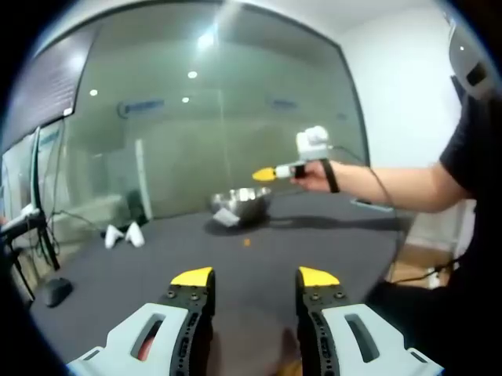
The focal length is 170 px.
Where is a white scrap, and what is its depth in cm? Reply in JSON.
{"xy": [225, 218], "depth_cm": 42.4}
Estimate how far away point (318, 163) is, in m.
0.357
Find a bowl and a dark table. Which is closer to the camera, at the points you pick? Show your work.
Bowl: pixel (239, 205), depth ≈ 40.3 cm
Dark table: pixel (330, 243), depth ≈ 29.9 cm
Comparison: 29.9 < 40.3
Closer: dark table
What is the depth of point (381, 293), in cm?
13.6
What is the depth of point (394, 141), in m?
1.245
